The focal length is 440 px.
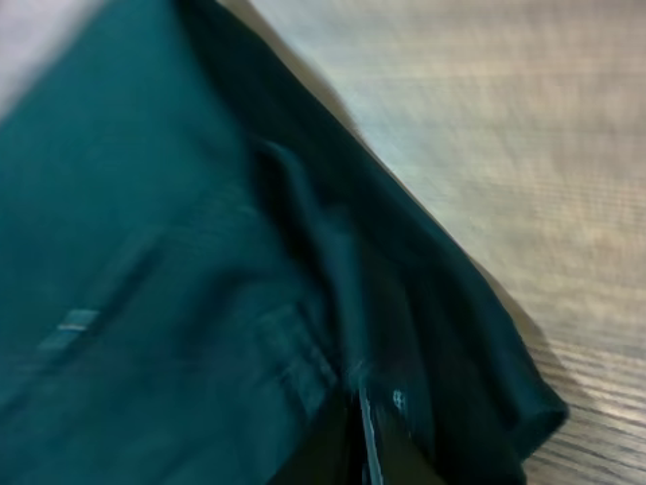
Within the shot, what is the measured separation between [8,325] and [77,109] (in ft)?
0.387

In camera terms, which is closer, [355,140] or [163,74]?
[355,140]

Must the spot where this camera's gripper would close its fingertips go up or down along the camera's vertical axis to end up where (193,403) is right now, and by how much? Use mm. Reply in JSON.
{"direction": "down", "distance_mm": 27}

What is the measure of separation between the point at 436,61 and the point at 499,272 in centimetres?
8.1

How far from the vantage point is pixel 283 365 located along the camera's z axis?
15.6 centimetres

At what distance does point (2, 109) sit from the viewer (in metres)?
0.294

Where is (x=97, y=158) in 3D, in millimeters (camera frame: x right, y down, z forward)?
(-114, -43, 231)

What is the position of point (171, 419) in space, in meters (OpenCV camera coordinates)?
(-0.058, 0.068, 0.173)

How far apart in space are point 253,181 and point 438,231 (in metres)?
0.080

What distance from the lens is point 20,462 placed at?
204 mm

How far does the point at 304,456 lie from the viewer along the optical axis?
0.061 meters

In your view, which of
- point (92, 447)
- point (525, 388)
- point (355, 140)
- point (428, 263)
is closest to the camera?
point (525, 388)

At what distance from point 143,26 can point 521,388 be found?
0.243m

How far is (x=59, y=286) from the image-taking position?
0.718ft

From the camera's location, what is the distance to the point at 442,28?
0.516ft

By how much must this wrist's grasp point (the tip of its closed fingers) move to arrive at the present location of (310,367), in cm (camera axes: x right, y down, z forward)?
(-1.2, 0.8, 5.6)

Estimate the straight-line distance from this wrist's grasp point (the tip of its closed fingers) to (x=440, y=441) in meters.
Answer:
0.043

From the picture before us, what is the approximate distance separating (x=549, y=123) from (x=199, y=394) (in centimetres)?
15.5

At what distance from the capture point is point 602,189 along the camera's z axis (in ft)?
0.390

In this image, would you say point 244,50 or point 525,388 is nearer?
point 525,388

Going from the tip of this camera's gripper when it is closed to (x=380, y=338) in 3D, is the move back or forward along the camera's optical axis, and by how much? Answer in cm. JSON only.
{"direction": "forward", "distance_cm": 4.2}

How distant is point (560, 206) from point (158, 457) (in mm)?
168

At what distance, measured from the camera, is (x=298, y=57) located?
0.615ft

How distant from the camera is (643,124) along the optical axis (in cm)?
11.8

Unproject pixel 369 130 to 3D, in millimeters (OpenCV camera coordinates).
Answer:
(18, -42, 161)

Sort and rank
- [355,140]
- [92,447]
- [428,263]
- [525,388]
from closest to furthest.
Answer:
[525,388] < [428,263] < [355,140] < [92,447]

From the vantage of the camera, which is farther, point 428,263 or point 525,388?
point 428,263
